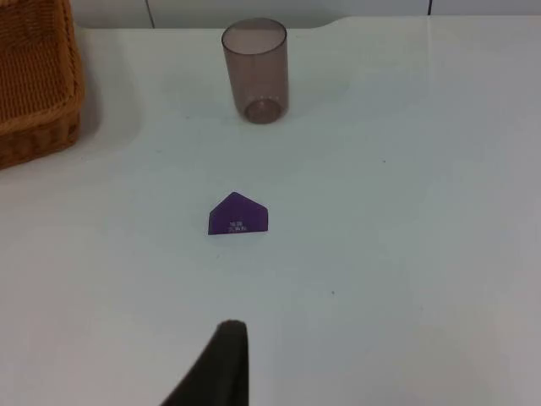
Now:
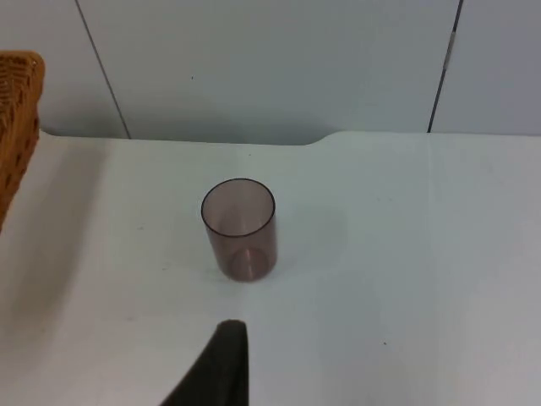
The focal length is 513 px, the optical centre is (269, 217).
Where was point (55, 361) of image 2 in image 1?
[90, 180]
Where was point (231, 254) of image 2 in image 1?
[246, 81]
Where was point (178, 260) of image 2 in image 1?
[199, 111]
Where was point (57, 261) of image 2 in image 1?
[91, 114]
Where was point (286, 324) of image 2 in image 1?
[296, 151]
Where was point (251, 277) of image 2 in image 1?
[265, 120]
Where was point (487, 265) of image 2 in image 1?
[479, 105]
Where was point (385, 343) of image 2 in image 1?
[384, 162]
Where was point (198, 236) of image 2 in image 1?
[216, 94]
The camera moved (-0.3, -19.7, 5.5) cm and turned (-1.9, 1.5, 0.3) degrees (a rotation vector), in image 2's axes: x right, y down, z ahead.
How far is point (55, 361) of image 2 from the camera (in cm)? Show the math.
Same point in image 1: (90, 180)
Lens distortion: small
Without the rotation = (90, 180) rotated by (1.9, -1.5, -0.3) degrees = (74, 163)
Shift in y = 163 - 361 = -198 px
Pixels from centre = 163 - 217 = -54 px
Depth = (focal length * move down - pixels from centre * move ahead) / shift = (513 * (-19.7) - (-54) * 5.5) / (-198) = (-10106.1 - (-297)) / (-198) = -9809.1 / (-198) = 49.5 cm
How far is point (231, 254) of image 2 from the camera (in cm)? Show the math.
Same point in image 1: (246, 81)
Lens distortion: small
Without the rotation = (246, 81) rotated by (1.9, -1.5, -0.3) degrees = (231, 63)
Shift in y = 63 - 254 = -191 px
Pixels from centre = 63 - 217 = -154 px
Depth = (focal length * move down - pixels from centre * move ahead) / shift = (513 * (-19.7) - (-154) * 5.5) / (-191) = (-10106.1 - (-847)) / (-191) = -9259.1 / (-191) = 48.5 cm
